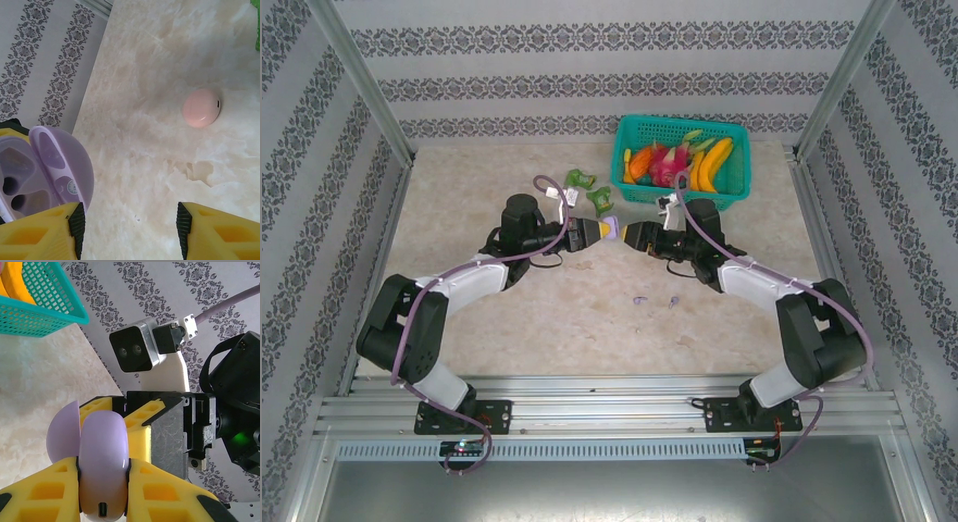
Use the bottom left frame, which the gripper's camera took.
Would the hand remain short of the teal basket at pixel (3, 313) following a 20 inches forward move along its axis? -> No.
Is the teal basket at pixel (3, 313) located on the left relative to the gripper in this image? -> Yes.
